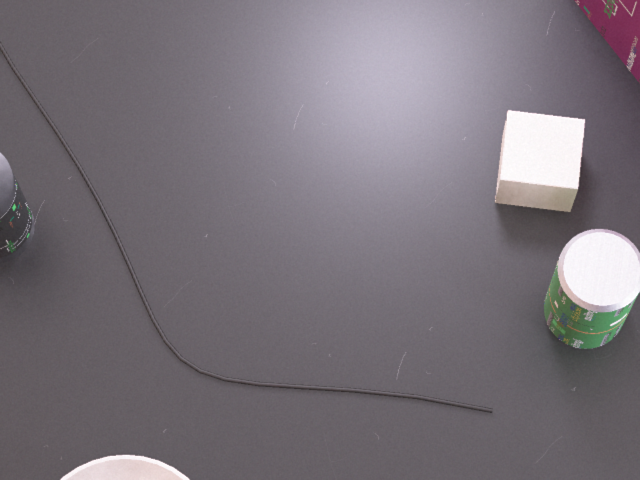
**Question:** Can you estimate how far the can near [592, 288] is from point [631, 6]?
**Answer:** 0.25 meters.

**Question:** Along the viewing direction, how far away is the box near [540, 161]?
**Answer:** 1.65 meters.

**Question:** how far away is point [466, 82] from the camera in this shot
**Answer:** 1.74 meters.

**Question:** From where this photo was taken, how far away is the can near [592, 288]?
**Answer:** 1.56 meters.

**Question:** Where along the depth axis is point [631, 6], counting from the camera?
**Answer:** 1.65 meters.

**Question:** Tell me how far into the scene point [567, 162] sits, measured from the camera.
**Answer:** 1.65 meters.

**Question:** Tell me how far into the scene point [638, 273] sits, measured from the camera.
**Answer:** 1.56 meters.

